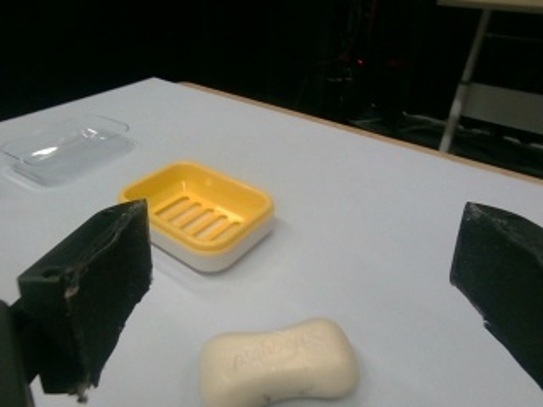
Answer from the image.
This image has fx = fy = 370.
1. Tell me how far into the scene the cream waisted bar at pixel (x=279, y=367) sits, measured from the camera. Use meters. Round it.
0.20 meters
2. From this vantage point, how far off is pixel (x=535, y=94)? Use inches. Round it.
61 inches
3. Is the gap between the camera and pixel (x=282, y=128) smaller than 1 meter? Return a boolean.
True
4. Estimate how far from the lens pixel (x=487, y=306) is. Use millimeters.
84 millimeters
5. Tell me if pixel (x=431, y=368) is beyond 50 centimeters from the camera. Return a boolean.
False
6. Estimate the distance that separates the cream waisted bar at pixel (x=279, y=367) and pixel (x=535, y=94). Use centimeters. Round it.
182 centimeters
